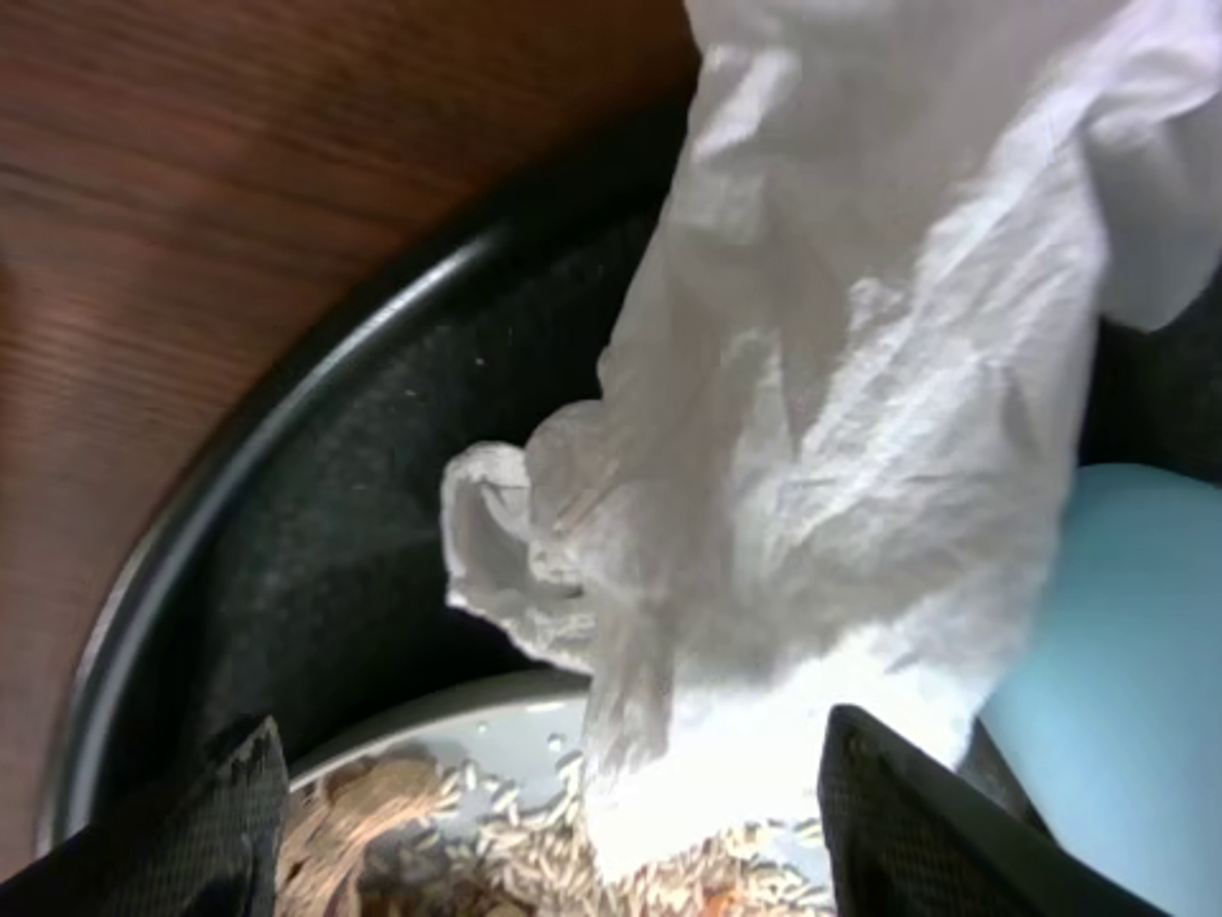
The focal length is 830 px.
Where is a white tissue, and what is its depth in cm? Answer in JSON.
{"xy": [757, 536], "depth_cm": 10.0}
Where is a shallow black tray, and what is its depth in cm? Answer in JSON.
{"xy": [278, 615], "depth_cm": 15.4}
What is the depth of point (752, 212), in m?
0.098
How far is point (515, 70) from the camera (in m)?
0.130
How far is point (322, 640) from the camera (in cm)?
15.7
